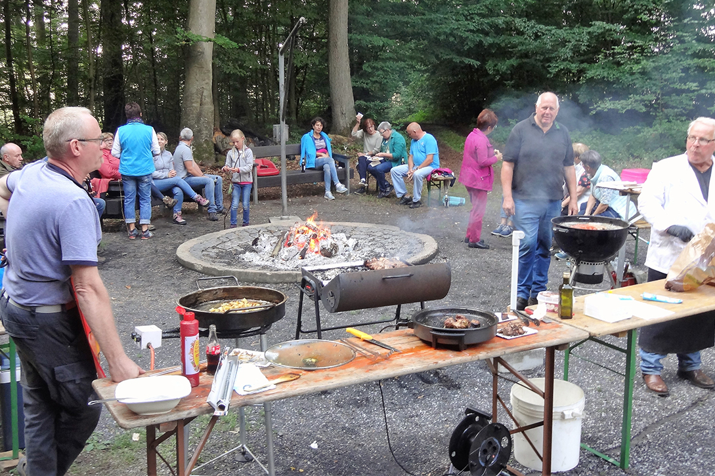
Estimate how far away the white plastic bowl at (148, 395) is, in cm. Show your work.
Endpoints: (114, 397), (191, 388)
Physical size ≈ 28.8 cm
Size in pixels = √((191 - 114)² + (397 - 388)²) = 78 px
Focal length ≈ 600 px
Distance from the camera = focal length × physical size / size in pixels = 600 × 28.8 / 78 = 221.5 cm
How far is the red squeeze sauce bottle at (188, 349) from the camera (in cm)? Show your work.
Endpoints: (190, 311), (192, 387)
Physical size ≈ 30.7 cm
Size in pixels = √((192 - 190)² + (387 - 311)²) = 76 px
Distance from the camera = focal length × physical size / size in pixels = 600 × 30.7 / 76 = 242.4 cm
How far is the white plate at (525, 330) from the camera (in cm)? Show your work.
Endpoints: (497, 336), (536, 329)
Physical size ≈ 20.8 cm
Size in pixels = √((536 - 497)² + (336 - 329)²) = 40 px
Distance from the camera = focal length × physical size / size in pixels = 600 × 20.8 / 40 = 312.0 cm
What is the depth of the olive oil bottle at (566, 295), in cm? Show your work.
Endpoints: (566, 271), (565, 319)
Physical size ≈ 27.2 cm
Size in pixels = √((566 - 565)² + (319 - 271)²) = 48 px
Distance from the camera = focal length × physical size / size in pixels = 600 × 27.2 / 48 = 340.0 cm
